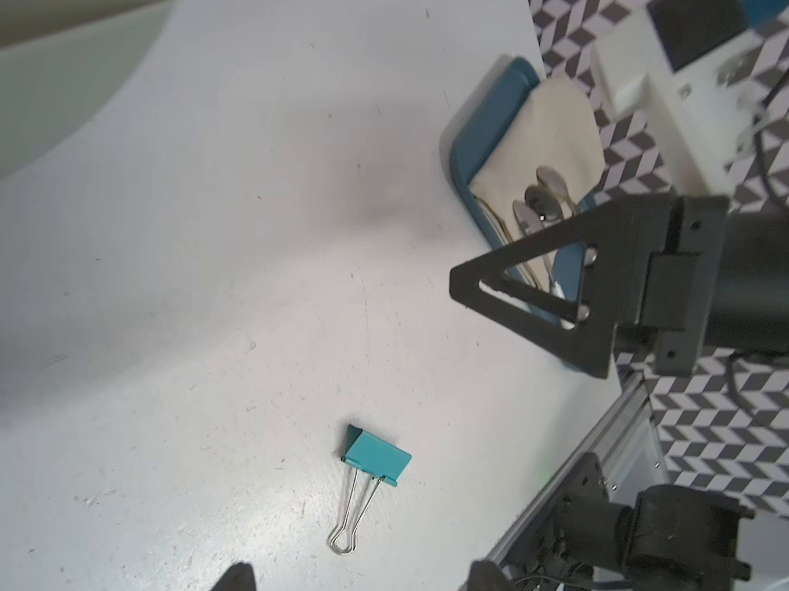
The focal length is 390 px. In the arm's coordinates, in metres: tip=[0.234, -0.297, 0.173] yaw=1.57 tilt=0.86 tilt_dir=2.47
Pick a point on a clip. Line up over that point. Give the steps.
Clip: at (377, 459)
Spot straight below the gripper: (182, 486)
Gap right in the picture ≈ 0.132 m
Gap up in the picture ≈ 0.008 m
Picture right, in the arm's axes = (cos(yaw), sin(yaw)) = (cos(1.57), sin(1.57)) = (0.001, 1.000)
Picture up, in the arm's axes = (-sin(yaw), cos(yaw)) = (-1.000, 0.001)
Move = gap right × picture right + gap up × picture up = 0.132 × (0.001, 1.000) + 0.008 × (-1.000, 0.001) = (-0.008, 0.132) m
Target = tip + move = (0.234, -0.297) + (-0.008, 0.132) = (0.226, -0.165) m
Distance to move = √((-0.008)² + 0.132²) = 0.132 m
Lined up before moving (within 0.02 m)? 0.132 ≥ 0.02, so no
